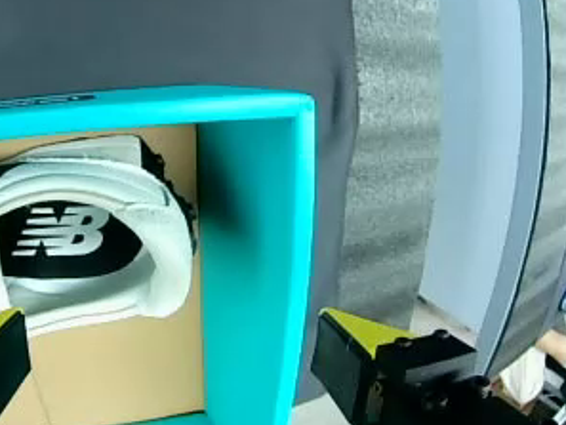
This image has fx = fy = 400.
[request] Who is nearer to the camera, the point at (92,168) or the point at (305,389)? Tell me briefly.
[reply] I'd say the point at (92,168).
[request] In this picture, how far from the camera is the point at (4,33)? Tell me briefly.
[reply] 18.9 centimetres from the camera.
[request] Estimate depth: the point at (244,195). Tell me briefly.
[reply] 20.6 centimetres or so.
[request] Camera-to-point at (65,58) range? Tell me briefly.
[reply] Its depth is about 21.4 centimetres.
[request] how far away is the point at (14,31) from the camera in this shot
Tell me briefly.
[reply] It's roughly 19.2 centimetres from the lens.
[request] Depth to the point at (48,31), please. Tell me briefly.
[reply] Roughly 20.3 centimetres from the viewpoint.
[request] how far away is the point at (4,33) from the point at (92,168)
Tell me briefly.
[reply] Around 12.6 centimetres.
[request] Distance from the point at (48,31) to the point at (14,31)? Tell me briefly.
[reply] It's about 2.3 centimetres.
